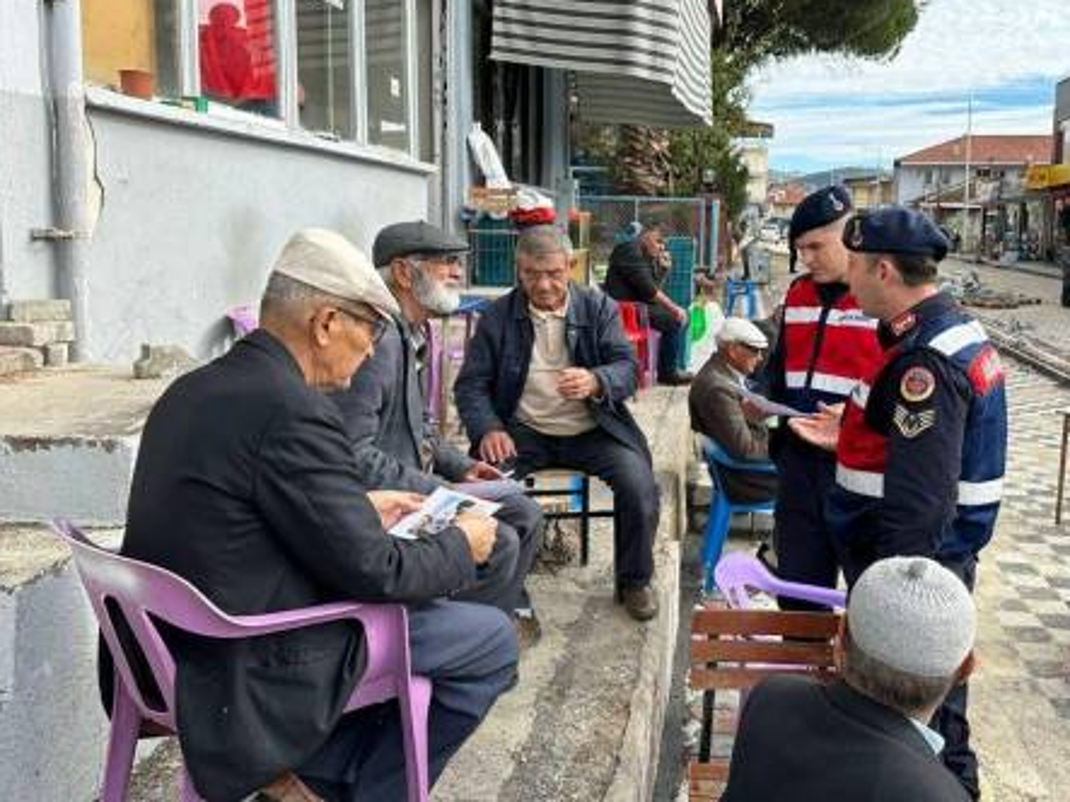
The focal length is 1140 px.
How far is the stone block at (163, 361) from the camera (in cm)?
353.4
